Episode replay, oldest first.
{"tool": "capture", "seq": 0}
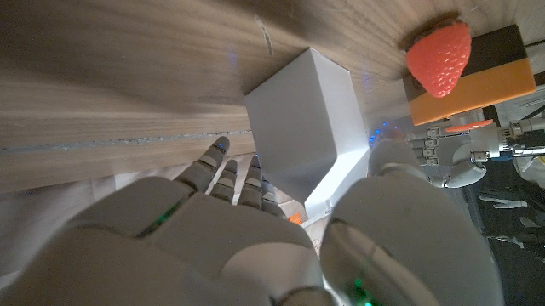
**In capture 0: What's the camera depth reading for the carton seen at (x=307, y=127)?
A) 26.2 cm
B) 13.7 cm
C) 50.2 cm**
B)

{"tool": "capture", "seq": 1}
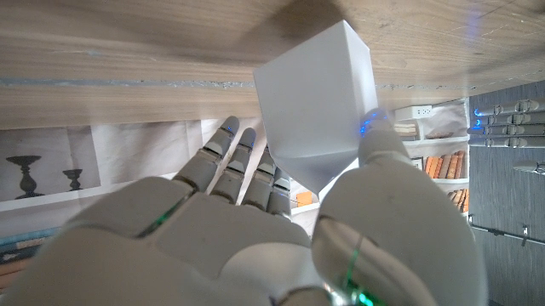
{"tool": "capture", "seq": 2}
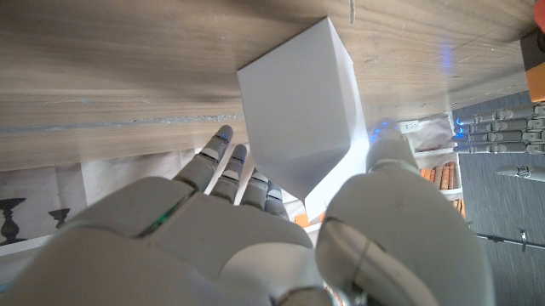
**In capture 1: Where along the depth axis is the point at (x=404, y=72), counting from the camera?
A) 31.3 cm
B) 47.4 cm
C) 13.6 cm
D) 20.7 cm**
A)

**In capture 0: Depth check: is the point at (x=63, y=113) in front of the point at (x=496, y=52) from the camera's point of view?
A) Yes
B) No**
A)

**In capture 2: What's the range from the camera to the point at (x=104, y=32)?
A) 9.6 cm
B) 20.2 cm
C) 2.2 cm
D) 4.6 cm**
A)

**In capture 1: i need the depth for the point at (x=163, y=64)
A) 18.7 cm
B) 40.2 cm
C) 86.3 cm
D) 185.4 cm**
A)

